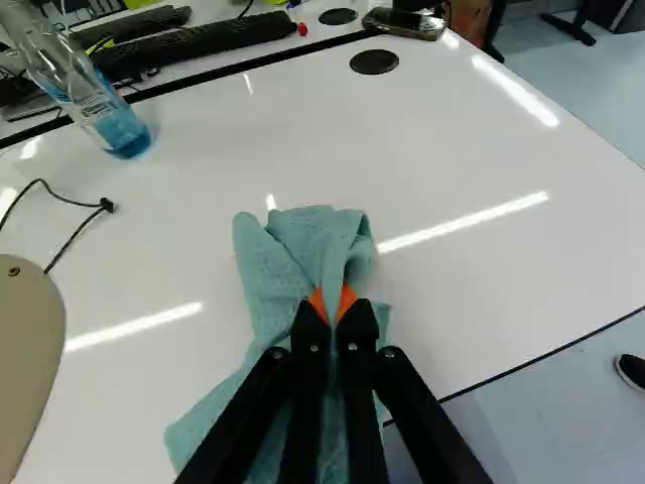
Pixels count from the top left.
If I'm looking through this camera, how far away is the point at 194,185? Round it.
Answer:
33 centimetres
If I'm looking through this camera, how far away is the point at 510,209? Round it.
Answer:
27 centimetres
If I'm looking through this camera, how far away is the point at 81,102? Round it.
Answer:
29 centimetres
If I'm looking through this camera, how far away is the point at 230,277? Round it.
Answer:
25 centimetres
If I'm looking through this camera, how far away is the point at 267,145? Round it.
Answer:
35 centimetres
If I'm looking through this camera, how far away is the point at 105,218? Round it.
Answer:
31 centimetres
